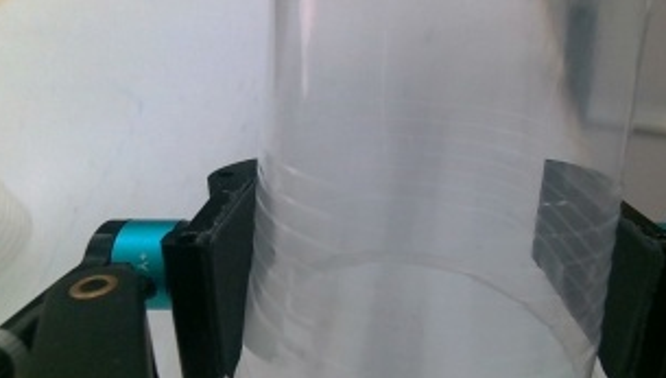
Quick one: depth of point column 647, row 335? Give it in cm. Looks like 7.0 cm.
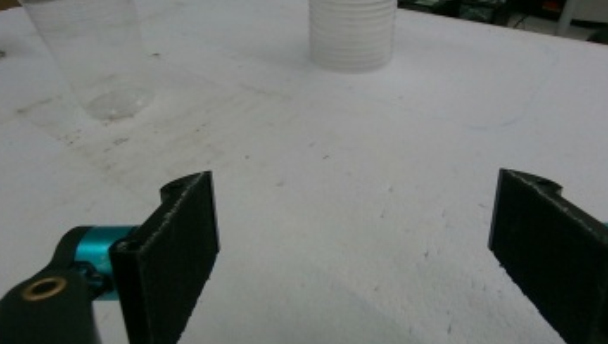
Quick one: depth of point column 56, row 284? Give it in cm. Looks like 6.2 cm.
